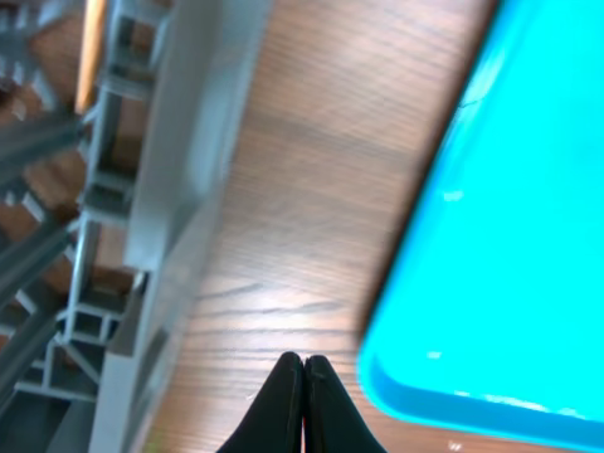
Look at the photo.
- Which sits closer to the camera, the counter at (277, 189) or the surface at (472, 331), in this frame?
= counter at (277, 189)
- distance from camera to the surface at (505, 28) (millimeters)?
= 171
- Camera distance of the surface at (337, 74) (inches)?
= 7.2
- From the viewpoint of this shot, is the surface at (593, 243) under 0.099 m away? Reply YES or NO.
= NO
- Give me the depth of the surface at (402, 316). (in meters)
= 0.236
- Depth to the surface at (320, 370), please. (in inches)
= 3.2
